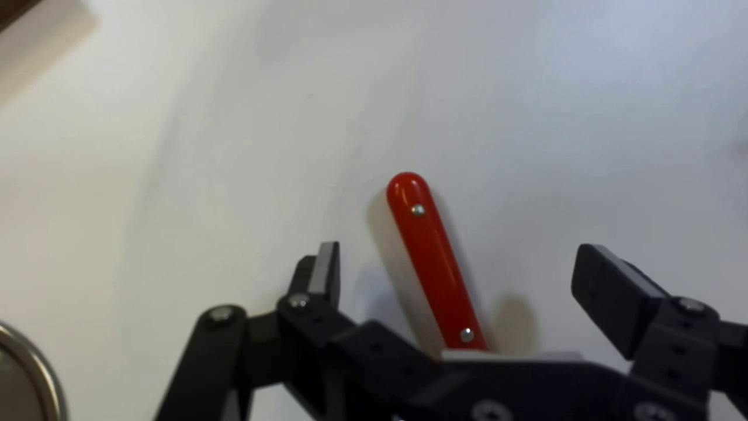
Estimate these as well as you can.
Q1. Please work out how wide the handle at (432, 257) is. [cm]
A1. about 1.6 centimeters

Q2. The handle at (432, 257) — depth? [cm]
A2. about 16.7 centimeters

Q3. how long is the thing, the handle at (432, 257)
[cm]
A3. about 7.3 centimeters

